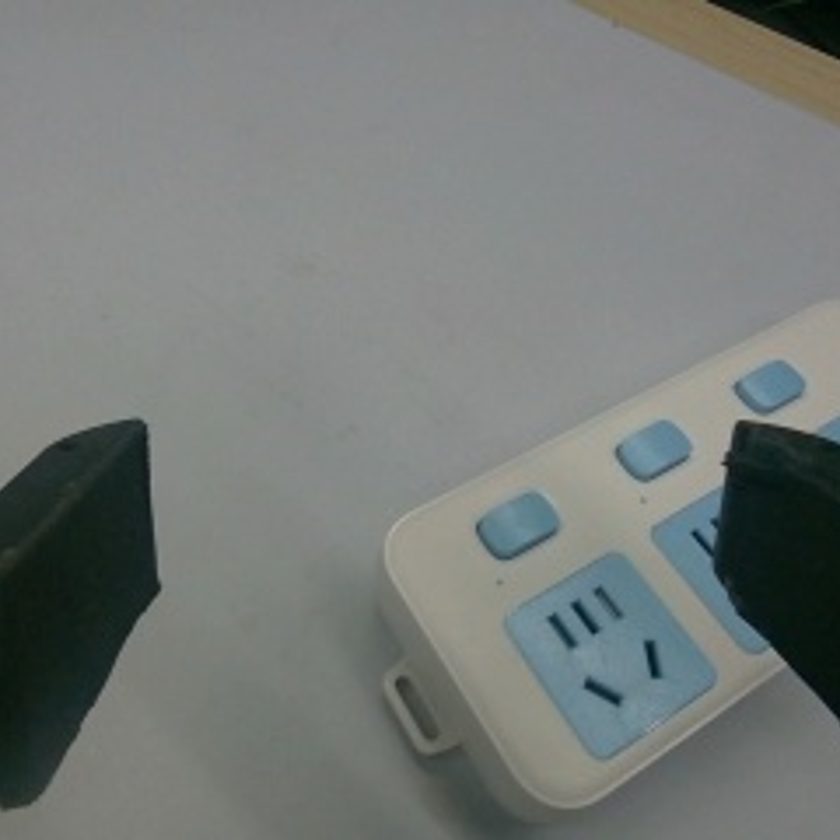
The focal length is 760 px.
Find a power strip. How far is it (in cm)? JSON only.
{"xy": [582, 645], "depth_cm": 16.1}
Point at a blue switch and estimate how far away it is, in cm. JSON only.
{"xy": [652, 449], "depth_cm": 18.7}
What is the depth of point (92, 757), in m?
0.17
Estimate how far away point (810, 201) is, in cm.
29.3
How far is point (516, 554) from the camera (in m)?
0.17
